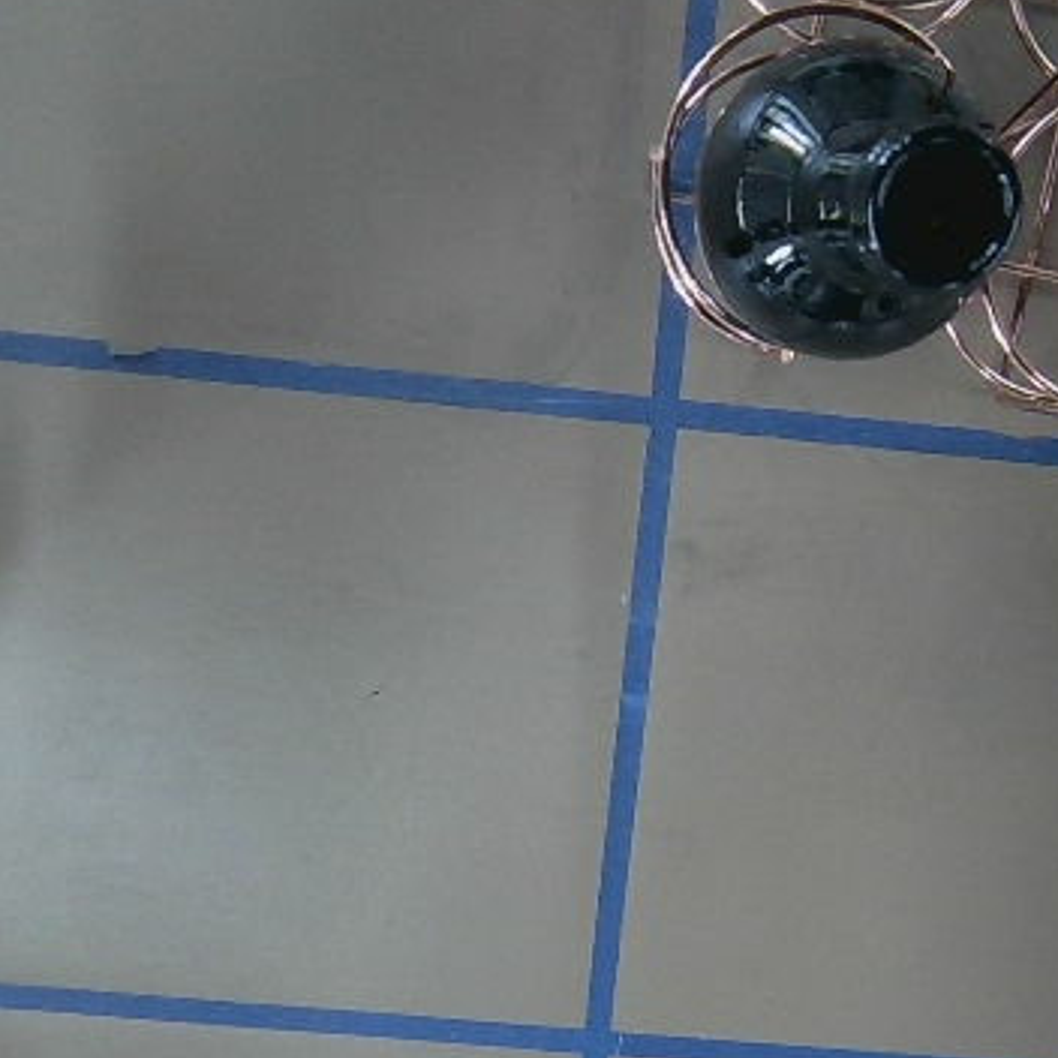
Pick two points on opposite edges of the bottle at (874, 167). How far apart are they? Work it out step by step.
True span ≈ 6.7 cm
Endpoints: (743, 318), (945, 87)
Span in the image = √((945 - 743)² + (318 - 87)²) = 307 px
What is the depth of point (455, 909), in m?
0.522
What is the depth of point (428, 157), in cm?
46.4
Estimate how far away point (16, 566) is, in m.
0.489
